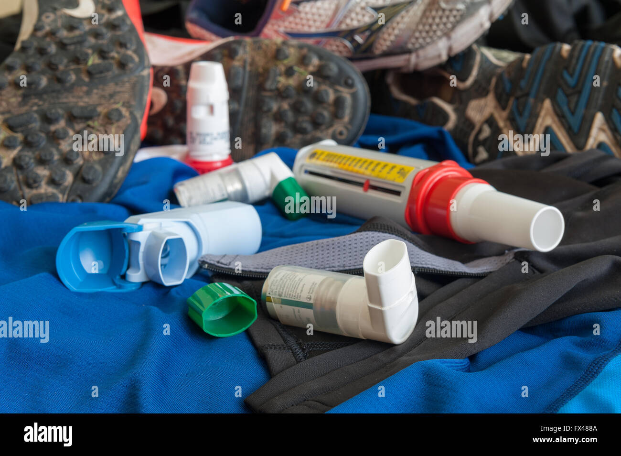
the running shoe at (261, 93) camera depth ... 69 centimetres
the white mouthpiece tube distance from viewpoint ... 50 centimetres
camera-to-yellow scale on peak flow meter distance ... 59 centimetres
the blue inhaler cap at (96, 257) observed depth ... 50 centimetres
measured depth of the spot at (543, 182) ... 58 centimetres
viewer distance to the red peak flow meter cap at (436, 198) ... 54 centimetres
